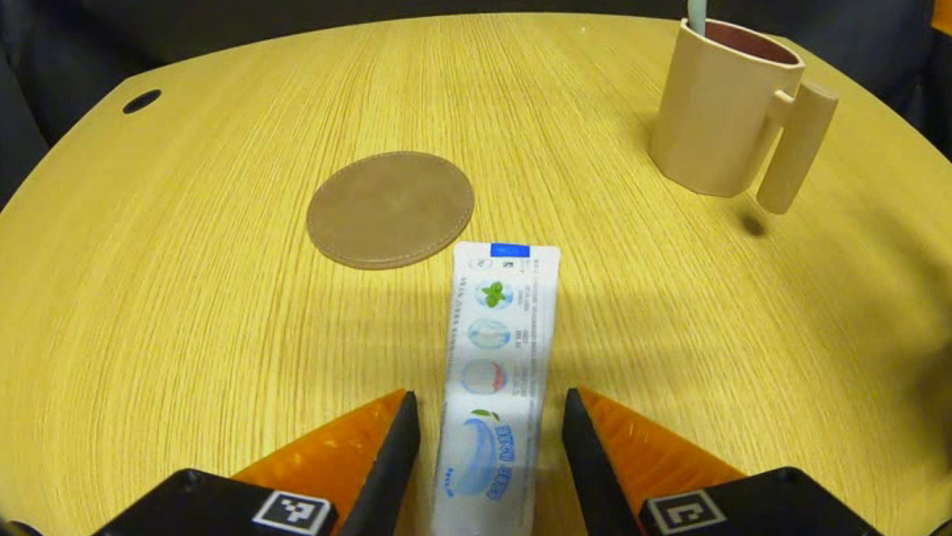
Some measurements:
[request] Set the gripper width for the round brown coaster: how wide is it?
A) 96 mm B) 155 mm C) 37 mm D) 60 mm
[reply] A
[request] Camera-to-toothbrush range?
A) 732 mm B) 177 mm C) 360 mm D) 1488 mm
[reply] B
[request] I need the actual distance from the toothbrush seen at (699, 5) to the table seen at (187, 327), not the on-screen one.
A) 181 mm B) 329 mm
[reply] B
[request] Which sits in front relative to the camera, the cup or the toothpaste?
A) the cup B) the toothpaste
[reply] B
